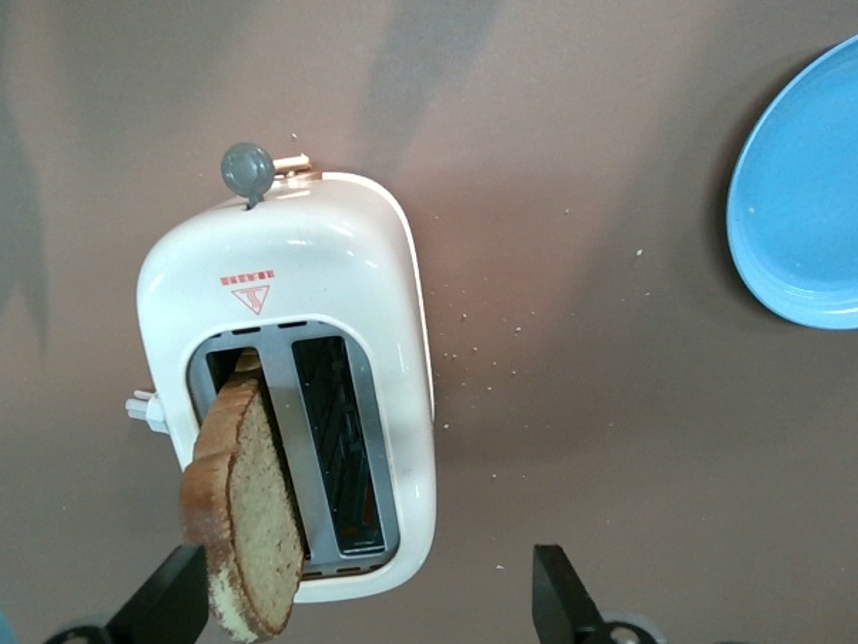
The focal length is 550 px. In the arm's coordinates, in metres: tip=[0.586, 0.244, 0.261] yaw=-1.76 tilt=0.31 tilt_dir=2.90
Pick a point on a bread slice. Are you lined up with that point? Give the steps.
Bread slice: pixel (235, 492)
Going straight down, the gripper lands at: (386, 394)
Error right in the picture ≈ -0.060 m
Error up in the picture ≈ -0.018 m
Picture right, in the arm's axes = (cos(yaw), sin(yaw)) = (cos(-1.76), sin(-1.76)) = (-0.188, -0.982)
Picture up, in the arm's axes = (-sin(yaw), cos(yaw)) = (0.982, -0.188)
Move = error right × picture right + error up × picture up = -0.060 × (-0.188, -0.982) + (-0.018) × (0.982, -0.188) = (-0.006, 0.062) m
Target = tip + move = (0.586, 0.244) + (-0.006, 0.062) = (0.580, 0.306) m
Distance to move = √((-0.006)² + 0.062²) = 0.062 m
Lined up (within 0.02 m)? 0.062 ≥ 0.02, so no
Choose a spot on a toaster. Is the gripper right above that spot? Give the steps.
Toaster: pixel (295, 271)
Going straight down, the gripper lands at: (386, 394)
Error right in the picture ≈ -0.037 m
Error up in the picture ≈ 0.060 m
Picture right, in the arm's axes = (cos(yaw), sin(yaw)) = (cos(-1.76), sin(-1.76)) = (-0.188, -0.982)
Picture up, in the arm's axes = (-sin(yaw), cos(yaw)) = (0.982, -0.188)
Move = error right × picture right + error up × picture up = -0.037 × (-0.188, -0.982) + 0.060 × (0.982, -0.188) = (0.066, 0.025) m
Target = tip + move = (0.586, 0.244) + (0.066, 0.025) = (0.652, 0.269) m
Distance to move = √(0.066² + 0.025²) = 0.071 m
Lined up (within 0.02 m)? 0.071 ≥ 0.02, so no
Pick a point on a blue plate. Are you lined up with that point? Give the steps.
Blue plate: pixel (793, 195)
Going straight down, the gripper lands at: (386, 394)
Error right in the picture ≈ 0.281 m
Error up in the picture ≈ 0.065 m
Picture right, in the arm's axes = (cos(yaw), sin(yaw)) = (cos(-1.76), sin(-1.76)) = (-0.188, -0.982)
Picture up, in the arm's axes = (-sin(yaw), cos(yaw)) = (0.982, -0.188)
Move = error right × picture right + error up × picture up = 0.281 × (-0.188, -0.982) + 0.065 × (0.982, -0.188) = (0.011, -0.288) m
Target = tip + move = (0.586, 0.244) + (0.011, -0.288) = (0.597, -0.044) m
Distance to move = √(0.011² + (-0.288)²) = 0.288 m
Lined up (within 0.02 m)? 0.288 ≥ 0.02, so no
